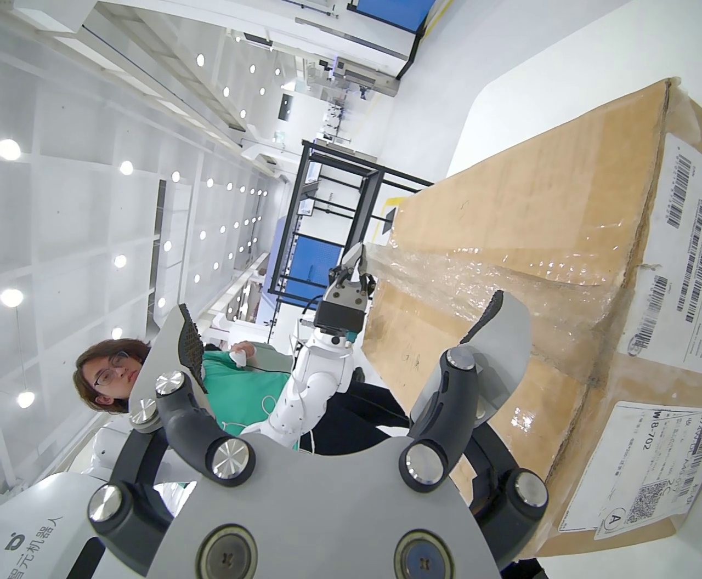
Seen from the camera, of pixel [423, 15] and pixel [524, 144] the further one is pixel [423, 15].
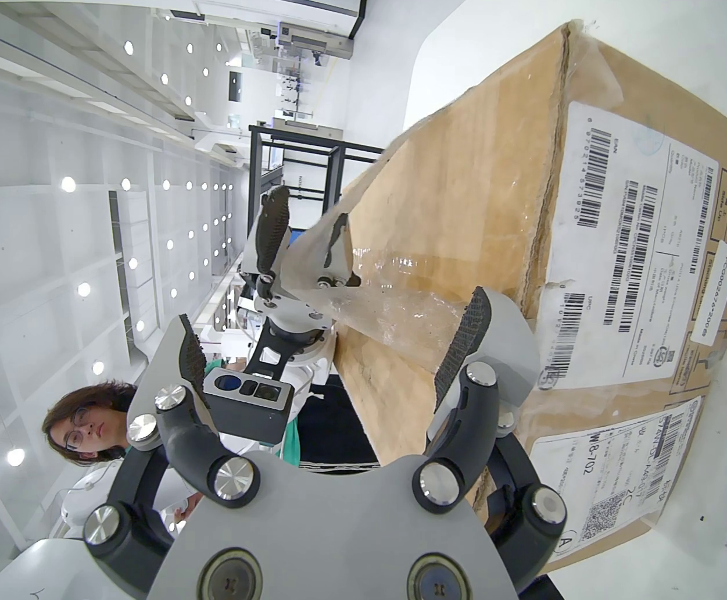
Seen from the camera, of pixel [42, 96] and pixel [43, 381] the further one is pixel [43, 381].
